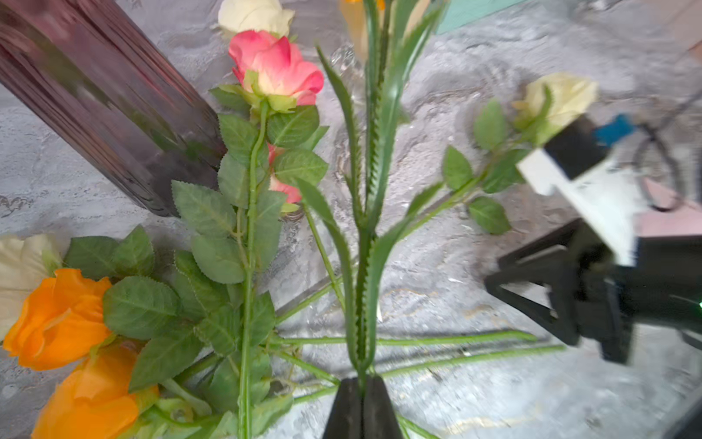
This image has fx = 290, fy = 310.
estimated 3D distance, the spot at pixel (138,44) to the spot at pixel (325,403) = 27.5 cm
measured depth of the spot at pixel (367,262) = 10.2 cm
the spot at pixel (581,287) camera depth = 20.0 cm
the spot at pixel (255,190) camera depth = 24.2 cm
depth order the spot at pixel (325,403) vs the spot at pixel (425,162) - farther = the spot at pixel (425,162)
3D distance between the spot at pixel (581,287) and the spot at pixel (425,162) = 17.6 cm
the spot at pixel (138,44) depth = 16.7 cm
